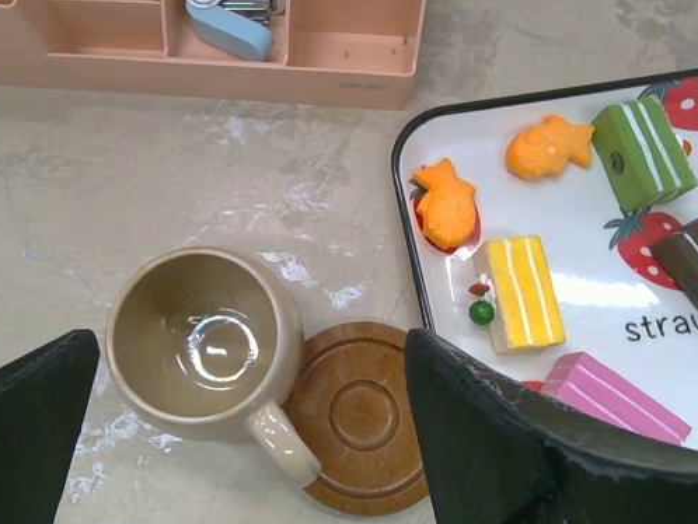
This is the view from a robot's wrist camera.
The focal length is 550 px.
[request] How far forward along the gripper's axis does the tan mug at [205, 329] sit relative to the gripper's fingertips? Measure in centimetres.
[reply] 10.9 centimetres
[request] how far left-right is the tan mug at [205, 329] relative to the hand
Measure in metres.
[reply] 0.036 metres to the left
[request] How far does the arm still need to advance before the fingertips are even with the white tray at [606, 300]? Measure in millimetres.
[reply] 119 millimetres
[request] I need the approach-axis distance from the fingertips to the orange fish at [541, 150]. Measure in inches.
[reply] 7.8 inches
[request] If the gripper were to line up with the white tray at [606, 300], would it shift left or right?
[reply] right
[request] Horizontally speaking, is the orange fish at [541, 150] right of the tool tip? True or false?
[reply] true
